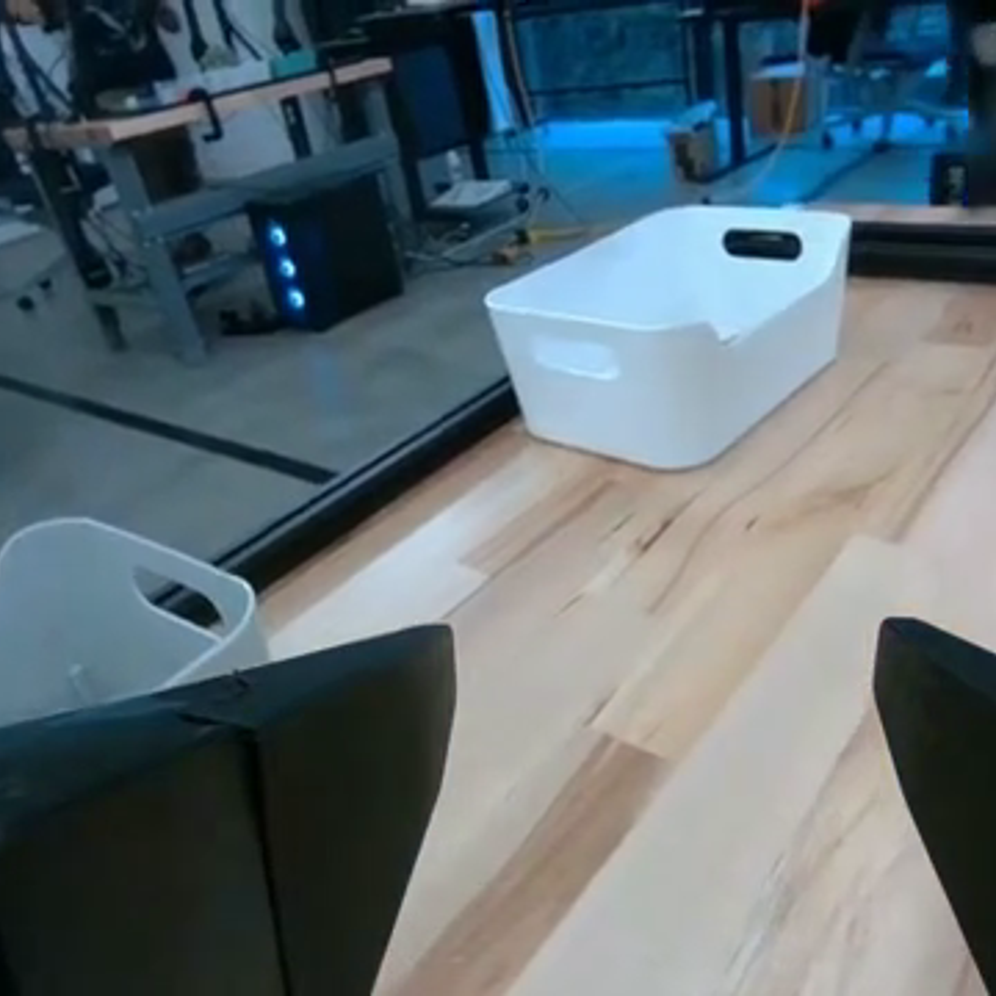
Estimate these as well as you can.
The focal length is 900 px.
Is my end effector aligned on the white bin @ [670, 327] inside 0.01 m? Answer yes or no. no
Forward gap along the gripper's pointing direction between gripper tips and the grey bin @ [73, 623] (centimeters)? Roughly 20.7 cm.
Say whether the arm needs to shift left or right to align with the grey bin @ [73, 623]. Looks like left.
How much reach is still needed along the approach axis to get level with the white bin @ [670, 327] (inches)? I'd say 12.8 in.
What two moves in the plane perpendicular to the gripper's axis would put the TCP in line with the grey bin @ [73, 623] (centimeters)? Move the gripper 20.4 cm left and 10.2 cm down.
